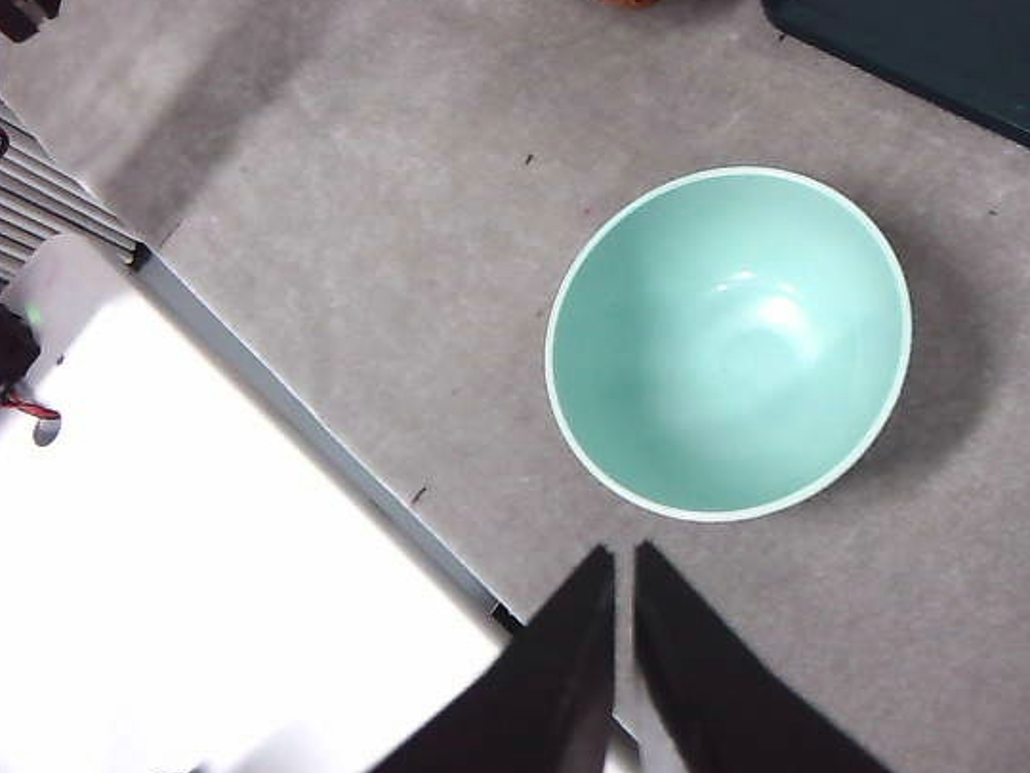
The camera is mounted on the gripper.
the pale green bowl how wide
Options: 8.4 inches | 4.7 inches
4.7 inches

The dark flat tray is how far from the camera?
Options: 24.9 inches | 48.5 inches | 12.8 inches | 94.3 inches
12.8 inches

